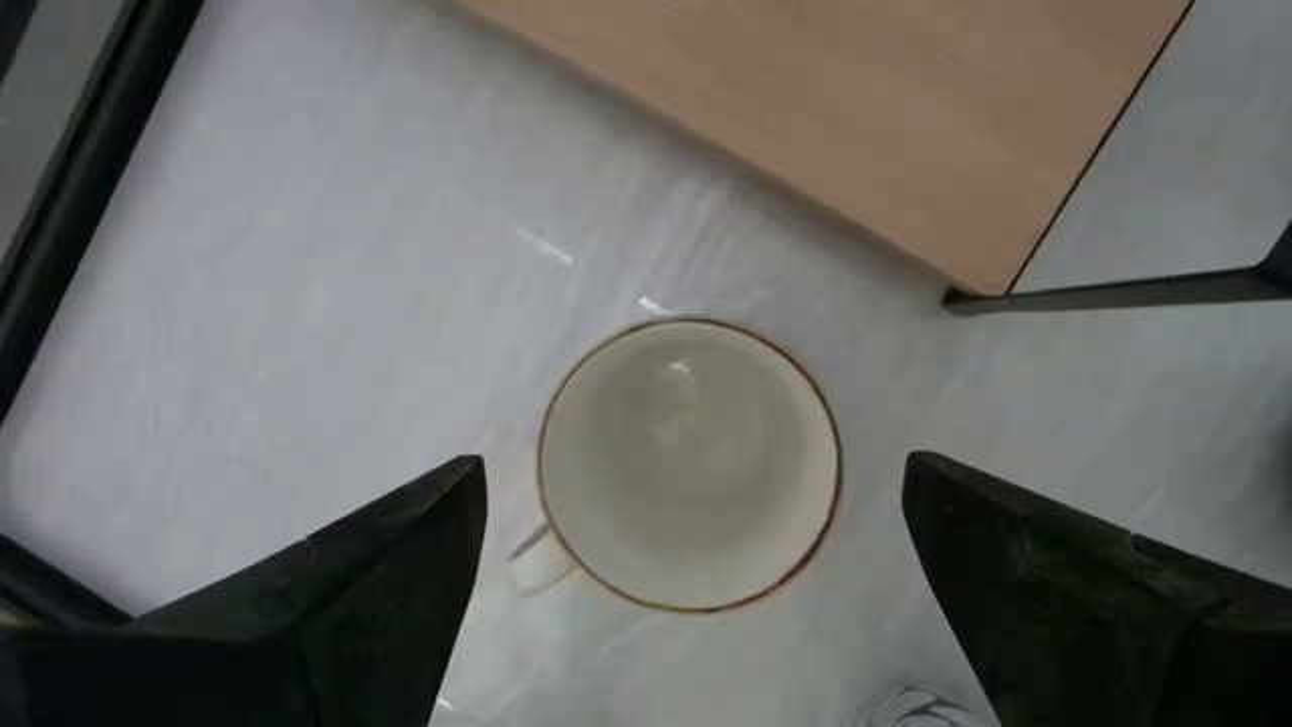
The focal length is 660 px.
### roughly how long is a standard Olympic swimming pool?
50 metres

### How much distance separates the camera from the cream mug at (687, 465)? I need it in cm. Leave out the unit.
21.0

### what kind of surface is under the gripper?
A pale, whitish-grey surface with a slight shine.

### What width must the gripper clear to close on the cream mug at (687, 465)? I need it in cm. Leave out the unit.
9.5

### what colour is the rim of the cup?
The rim is reddish-brown.

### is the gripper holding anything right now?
No, it's not holding anything.

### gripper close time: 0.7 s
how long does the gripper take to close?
0.7 s

